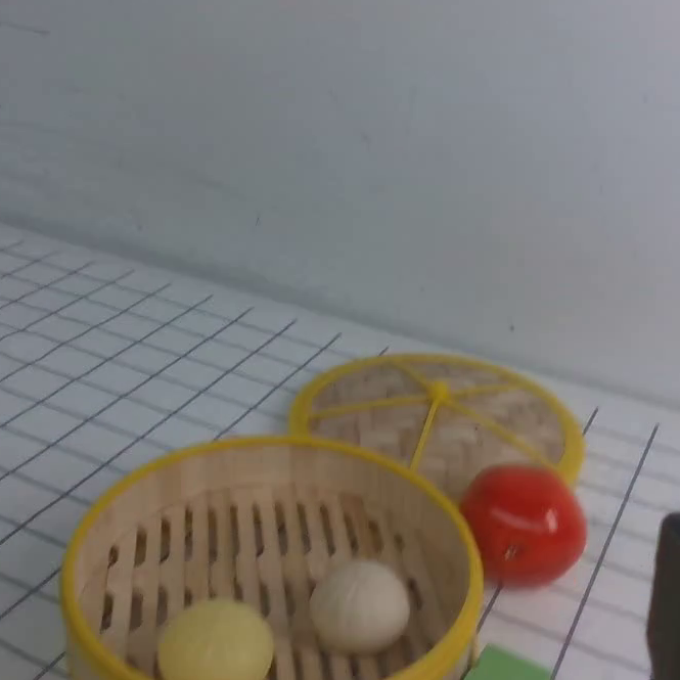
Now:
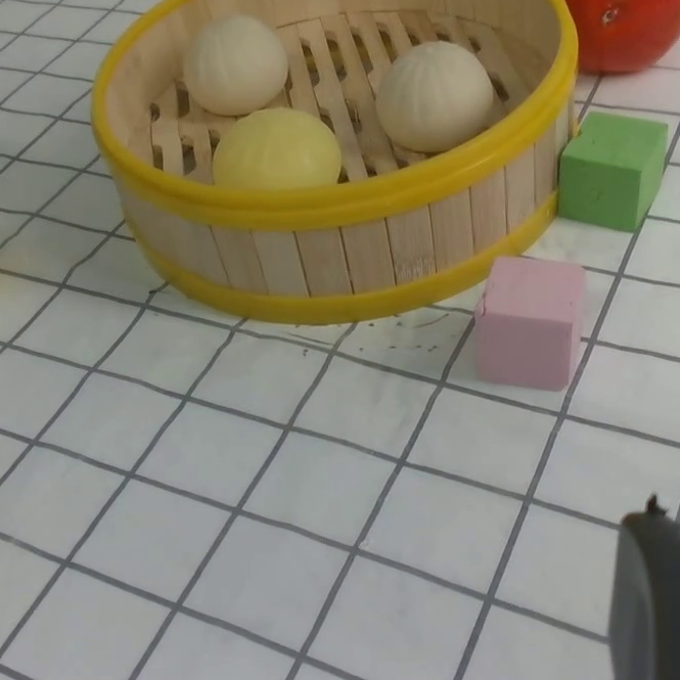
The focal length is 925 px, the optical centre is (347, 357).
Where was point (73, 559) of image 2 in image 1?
out of view
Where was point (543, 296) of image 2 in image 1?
out of view
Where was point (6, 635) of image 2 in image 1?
out of view
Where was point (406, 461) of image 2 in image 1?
out of view
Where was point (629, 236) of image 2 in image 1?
out of view
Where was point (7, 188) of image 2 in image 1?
out of view
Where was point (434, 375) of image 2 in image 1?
out of view
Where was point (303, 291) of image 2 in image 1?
out of view
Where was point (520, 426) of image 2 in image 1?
out of view
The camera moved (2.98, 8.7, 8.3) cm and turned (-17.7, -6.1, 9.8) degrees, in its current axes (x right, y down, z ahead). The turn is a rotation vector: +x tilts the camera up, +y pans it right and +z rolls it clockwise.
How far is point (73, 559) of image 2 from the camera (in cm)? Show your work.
Match in image 1: out of view, so can't triangulate
Depth by eye ≈ 33.2 cm
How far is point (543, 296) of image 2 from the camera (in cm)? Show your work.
Match in image 1: out of view, so can't triangulate
Depth by eye ≈ 33.6 cm
